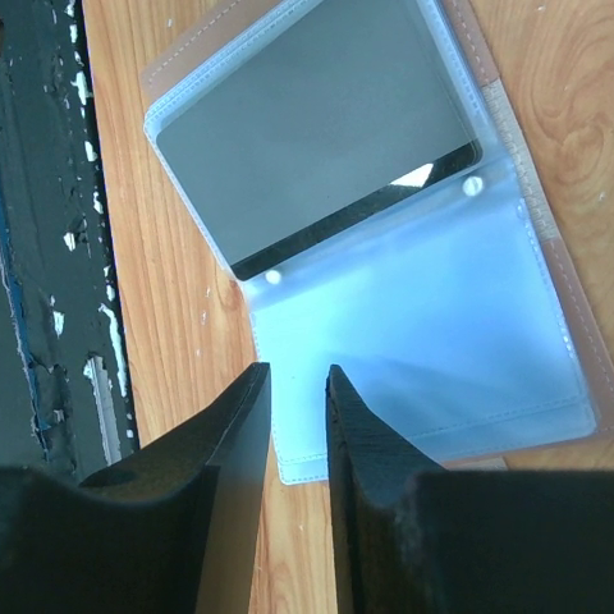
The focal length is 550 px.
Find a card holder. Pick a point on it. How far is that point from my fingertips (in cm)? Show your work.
Where the fingertips would meet: pixel (294, 376), depth: about 14.9 cm
Card holder: pixel (330, 122), depth: about 14.9 cm
Forward = object depth - fingertip depth = 14.9 - 14.9 = 0.0 cm
Right of the fingertips: about 1.0 cm
Down from the fingertips: about -6.9 cm
Distance = sqrt(forward^2 + right^2 + down^2) = sqrt(0.0^2 + 1.0^2 + (-6.9)^2) = 7.0 cm
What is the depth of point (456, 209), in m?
0.150
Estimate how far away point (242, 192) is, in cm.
16.8
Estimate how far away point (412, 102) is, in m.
0.138
